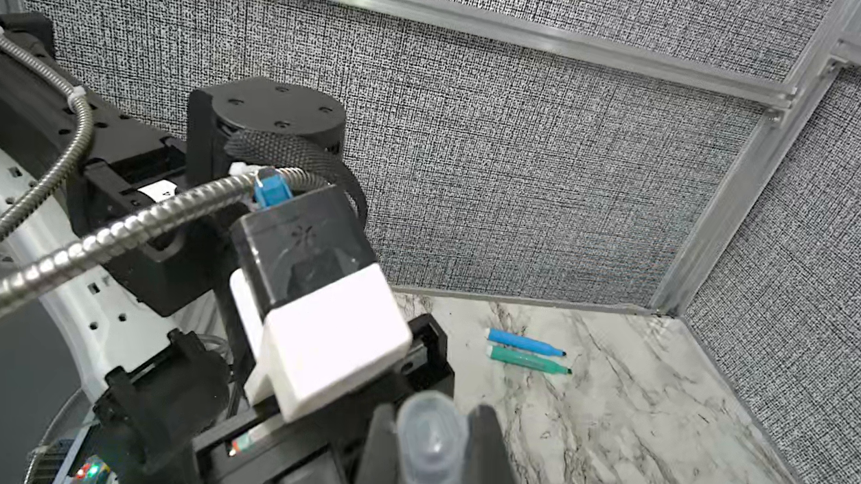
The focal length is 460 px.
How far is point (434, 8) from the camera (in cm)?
56.8
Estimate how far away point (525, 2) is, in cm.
60.3
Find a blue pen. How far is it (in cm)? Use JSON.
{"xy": [502, 337], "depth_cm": 66.6}
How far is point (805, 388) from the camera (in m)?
0.654
